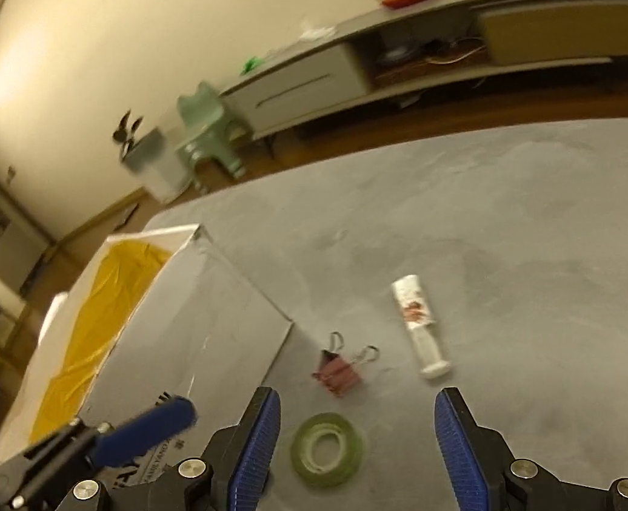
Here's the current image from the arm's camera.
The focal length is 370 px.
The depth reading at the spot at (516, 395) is 17.8 centimetres.
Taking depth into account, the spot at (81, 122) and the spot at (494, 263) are 319.8 centimetres apart.
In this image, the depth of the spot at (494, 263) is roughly 24.7 centimetres.
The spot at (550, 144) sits 29.6 centimetres from the camera.
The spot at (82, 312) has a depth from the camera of 36.4 centimetres.
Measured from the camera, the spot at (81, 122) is 246.6 centimetres away.
